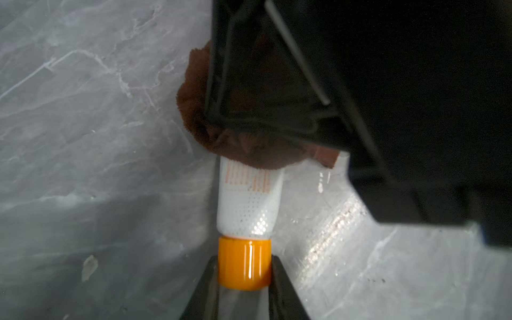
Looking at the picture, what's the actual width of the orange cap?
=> Looks like 2.6 cm.
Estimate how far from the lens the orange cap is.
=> I'd say 8.6 cm.
